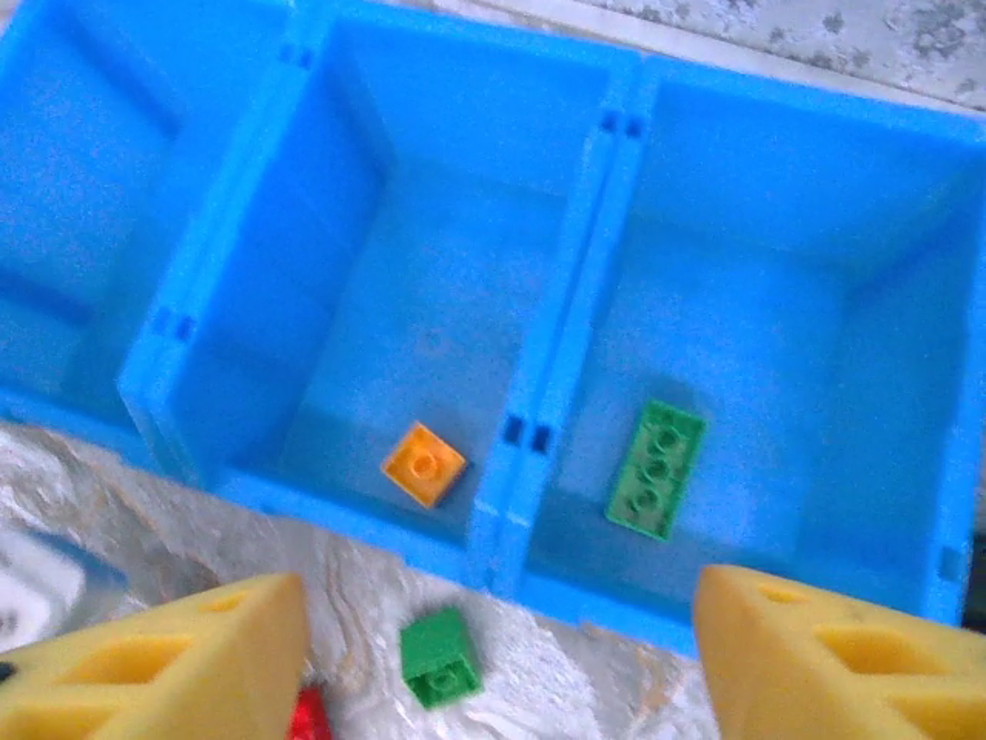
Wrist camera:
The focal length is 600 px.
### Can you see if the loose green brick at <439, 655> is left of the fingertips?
yes

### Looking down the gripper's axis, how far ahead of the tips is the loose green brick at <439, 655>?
13.0 cm

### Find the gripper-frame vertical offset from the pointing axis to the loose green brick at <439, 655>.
down by 17.1 cm

